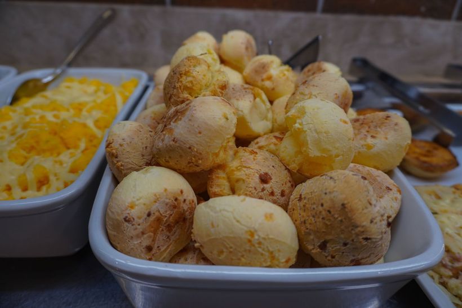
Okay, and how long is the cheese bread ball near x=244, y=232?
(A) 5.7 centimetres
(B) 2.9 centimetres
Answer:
A
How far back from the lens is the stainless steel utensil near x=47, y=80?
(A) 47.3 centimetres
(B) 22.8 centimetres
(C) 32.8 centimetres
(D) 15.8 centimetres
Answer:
A
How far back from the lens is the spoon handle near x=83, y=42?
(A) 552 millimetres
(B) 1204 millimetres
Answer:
A
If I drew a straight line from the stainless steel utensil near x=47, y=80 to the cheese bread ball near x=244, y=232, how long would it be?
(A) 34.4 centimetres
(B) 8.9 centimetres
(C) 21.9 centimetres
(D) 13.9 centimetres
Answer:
A
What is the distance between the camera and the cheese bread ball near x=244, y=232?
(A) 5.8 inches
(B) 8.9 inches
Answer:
B
